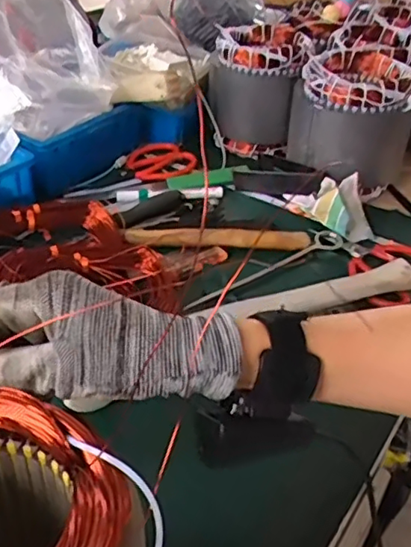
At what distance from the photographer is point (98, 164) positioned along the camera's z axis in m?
0.813

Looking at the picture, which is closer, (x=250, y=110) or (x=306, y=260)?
(x=306, y=260)

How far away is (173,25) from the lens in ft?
2.967

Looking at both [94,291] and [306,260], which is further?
[306,260]

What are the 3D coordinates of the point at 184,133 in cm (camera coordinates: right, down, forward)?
(-3.2, -21.2, 85.6)

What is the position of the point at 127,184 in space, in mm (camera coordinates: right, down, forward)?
(-109, -124, 790)

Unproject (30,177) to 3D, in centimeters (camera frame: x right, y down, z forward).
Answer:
(-21.2, -11.6, 68.4)

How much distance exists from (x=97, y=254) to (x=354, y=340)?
14.29 inches

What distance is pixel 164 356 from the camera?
29.6 centimetres

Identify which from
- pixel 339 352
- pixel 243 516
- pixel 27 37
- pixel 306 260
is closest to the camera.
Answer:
pixel 339 352

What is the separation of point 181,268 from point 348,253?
0.659 feet

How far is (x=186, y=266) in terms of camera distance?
0.637 meters

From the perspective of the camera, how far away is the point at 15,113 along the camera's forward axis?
0.680 m

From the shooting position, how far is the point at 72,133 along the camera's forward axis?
0.729 m

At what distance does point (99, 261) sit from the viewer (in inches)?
23.55

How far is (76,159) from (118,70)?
170 millimetres

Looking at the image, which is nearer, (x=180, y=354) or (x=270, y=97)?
(x=180, y=354)

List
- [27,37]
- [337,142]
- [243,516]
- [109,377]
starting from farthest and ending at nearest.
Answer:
[27,37] > [337,142] > [243,516] > [109,377]

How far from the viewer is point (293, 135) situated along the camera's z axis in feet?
2.576

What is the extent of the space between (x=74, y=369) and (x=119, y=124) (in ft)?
1.879

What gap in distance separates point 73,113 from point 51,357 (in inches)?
21.31

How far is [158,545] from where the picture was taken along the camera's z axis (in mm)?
252

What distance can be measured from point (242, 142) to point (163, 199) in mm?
185
